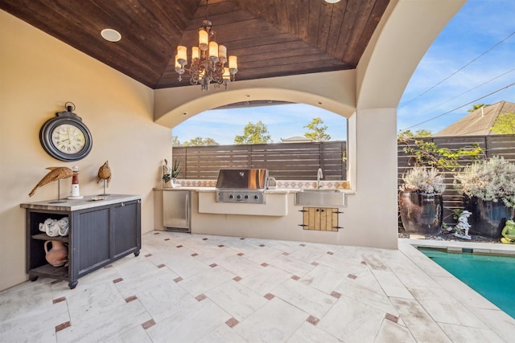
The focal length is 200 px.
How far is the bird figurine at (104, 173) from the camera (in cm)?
304.9
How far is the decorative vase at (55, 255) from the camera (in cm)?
235.5
